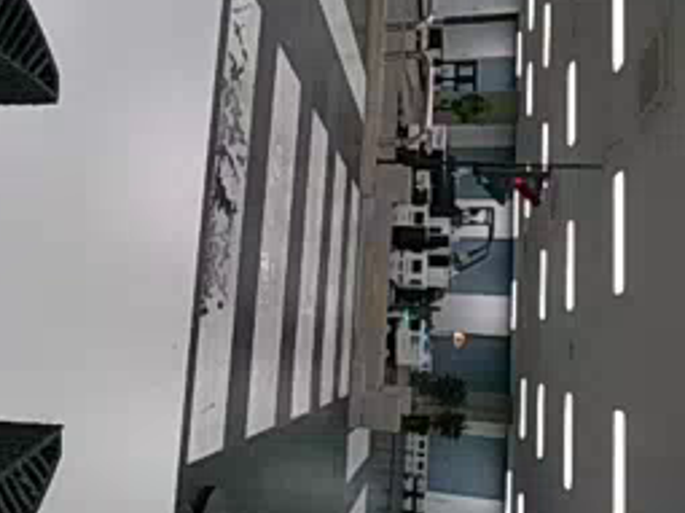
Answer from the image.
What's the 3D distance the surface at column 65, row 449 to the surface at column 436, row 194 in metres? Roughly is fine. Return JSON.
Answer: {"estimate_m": 10.1}
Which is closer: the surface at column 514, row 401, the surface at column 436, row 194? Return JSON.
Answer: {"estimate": "surface at column 436, row 194"}
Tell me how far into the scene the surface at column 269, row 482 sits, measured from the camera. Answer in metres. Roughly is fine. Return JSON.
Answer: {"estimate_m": 3.6}
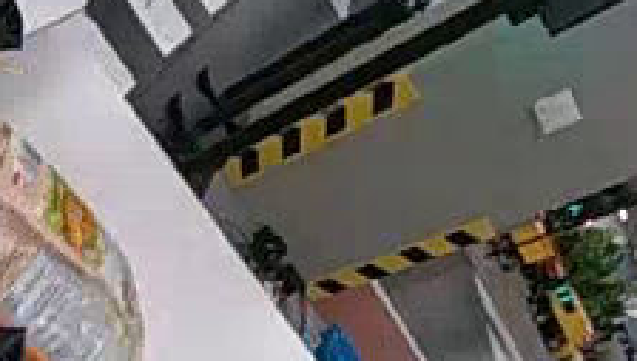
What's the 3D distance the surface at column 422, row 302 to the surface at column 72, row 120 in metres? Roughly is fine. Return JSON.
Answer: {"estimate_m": 4.1}
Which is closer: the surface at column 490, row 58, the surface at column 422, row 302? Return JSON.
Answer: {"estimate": "surface at column 490, row 58"}
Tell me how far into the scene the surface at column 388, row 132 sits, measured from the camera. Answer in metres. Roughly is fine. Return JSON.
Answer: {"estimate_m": 2.3}
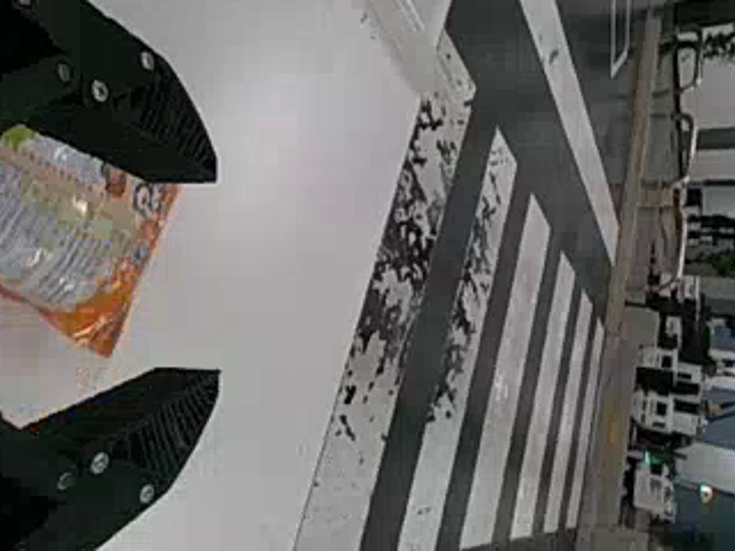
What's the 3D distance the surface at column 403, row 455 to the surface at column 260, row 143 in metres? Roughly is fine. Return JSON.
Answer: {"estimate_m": 2.0}
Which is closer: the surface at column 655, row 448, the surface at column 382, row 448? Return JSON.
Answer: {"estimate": "surface at column 382, row 448"}
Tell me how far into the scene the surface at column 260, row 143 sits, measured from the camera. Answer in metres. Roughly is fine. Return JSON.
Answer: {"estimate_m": 0.4}
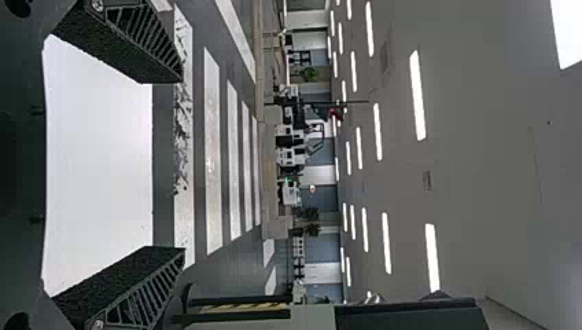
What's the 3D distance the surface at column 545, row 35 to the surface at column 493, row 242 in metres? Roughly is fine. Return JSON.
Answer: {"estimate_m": 1.7}
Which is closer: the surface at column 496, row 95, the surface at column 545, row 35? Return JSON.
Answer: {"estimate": "surface at column 545, row 35"}
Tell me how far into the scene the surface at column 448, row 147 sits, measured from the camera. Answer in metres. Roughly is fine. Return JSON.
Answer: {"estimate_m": 3.4}
